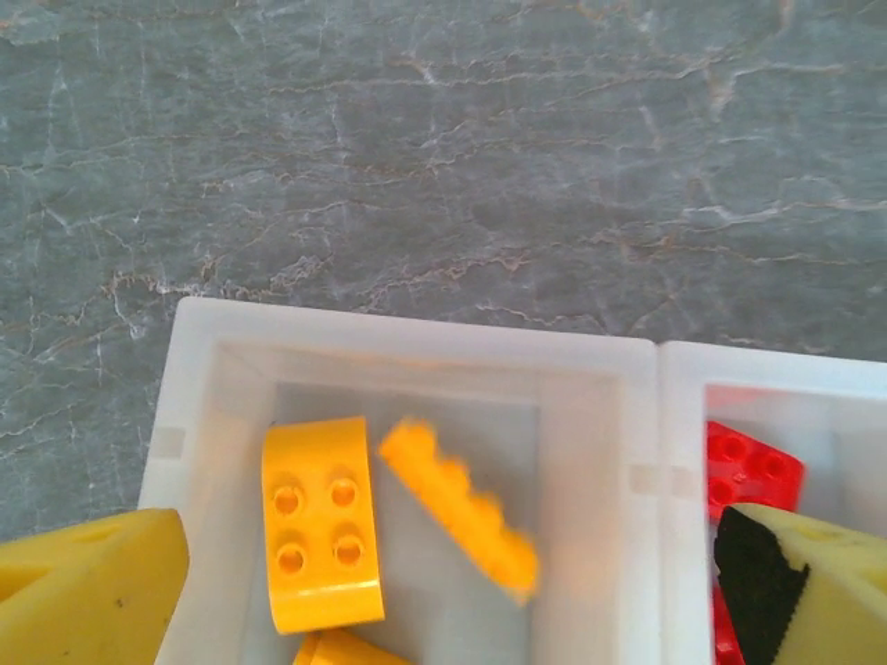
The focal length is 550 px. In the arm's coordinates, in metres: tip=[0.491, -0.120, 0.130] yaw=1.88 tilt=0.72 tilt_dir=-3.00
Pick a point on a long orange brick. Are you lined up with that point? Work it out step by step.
Long orange brick: pixel (460, 509)
Spot straight below the gripper: (405, 505)
Gap right in the picture ≈ 0.017 m
Gap up in the picture ≈ 0.000 m
Picture right, in the arm's axes = (cos(yaw), sin(yaw)) = (cos(1.88), sin(1.88)) = (-0.304, 0.953)
Picture up, in the arm's axes = (-sin(yaw), cos(yaw)) = (-0.953, -0.304)
Move = gap right × picture right + gap up × picture up = 0.017 × (-0.304, 0.953) + 0.000 × (-0.953, -0.304) = (-0.005, 0.016) m
Target = tip + move = (0.491, -0.120) + (-0.005, 0.016) = (0.486, -0.104) m
Length of the move = √((-0.005)² + 0.016²) = 0.017 m
Lined up (within 0.02 m)? 0.017 < 0.02, so yes
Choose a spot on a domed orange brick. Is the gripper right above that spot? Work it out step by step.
Domed orange brick: pixel (322, 524)
Spot straight below the gripper: (405, 505)
Gap right in the picture ≈ -0.027 m
Gap up in the picture ≈ -0.003 m
Picture right, in the arm's axes = (cos(yaw), sin(yaw)) = (cos(1.88), sin(1.88)) = (-0.304, 0.953)
Picture up, in the arm's axes = (-sin(yaw), cos(yaw)) = (-0.953, -0.304)
Move = gap right × picture right + gap up × picture up = -0.027 × (-0.304, 0.953) + (-0.003) × (-0.953, -0.304) = (0.011, -0.025) m
Target = tip + move = (0.491, -0.120) + (0.011, -0.025) = (0.502, -0.145) m
Length of the move = √(0.011² + (-0.025)²) = 0.027 m
Lined up (within 0.02 m)? 0.027 ≥ 0.02, so no
